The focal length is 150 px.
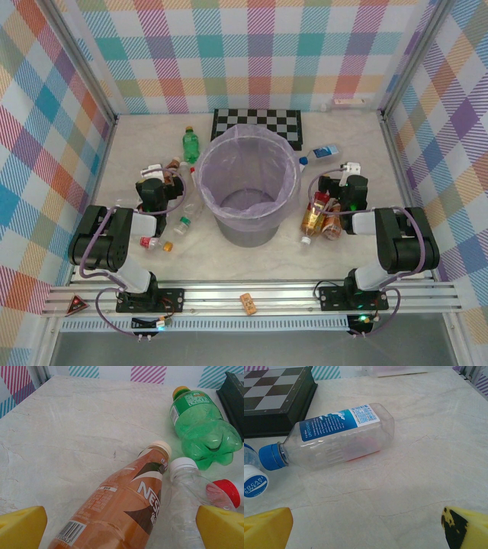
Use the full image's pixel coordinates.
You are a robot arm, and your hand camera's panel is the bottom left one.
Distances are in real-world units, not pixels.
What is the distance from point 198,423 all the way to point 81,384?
0.30 m

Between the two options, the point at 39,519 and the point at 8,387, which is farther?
the point at 8,387

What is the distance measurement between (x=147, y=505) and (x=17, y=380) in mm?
438

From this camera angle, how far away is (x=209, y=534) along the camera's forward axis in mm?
81

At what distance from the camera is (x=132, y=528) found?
9.6 cm

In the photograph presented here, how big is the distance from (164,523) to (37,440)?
21.4 centimetres

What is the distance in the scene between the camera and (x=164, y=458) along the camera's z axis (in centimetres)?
16.9

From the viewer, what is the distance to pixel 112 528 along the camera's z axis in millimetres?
92

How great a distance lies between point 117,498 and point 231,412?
289mm

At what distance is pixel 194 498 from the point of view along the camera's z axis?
143 mm

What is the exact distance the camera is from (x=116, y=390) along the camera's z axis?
35.1 centimetres

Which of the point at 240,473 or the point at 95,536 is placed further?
the point at 240,473

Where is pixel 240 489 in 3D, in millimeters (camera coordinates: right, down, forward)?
(118, 31, 145)

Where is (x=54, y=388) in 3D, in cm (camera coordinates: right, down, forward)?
(-15.4, -16.4, 35.2)

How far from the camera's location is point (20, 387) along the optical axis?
378 millimetres

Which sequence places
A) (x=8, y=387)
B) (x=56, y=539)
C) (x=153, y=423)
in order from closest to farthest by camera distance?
1. (x=56, y=539)
2. (x=153, y=423)
3. (x=8, y=387)

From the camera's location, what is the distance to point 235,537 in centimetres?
6.4
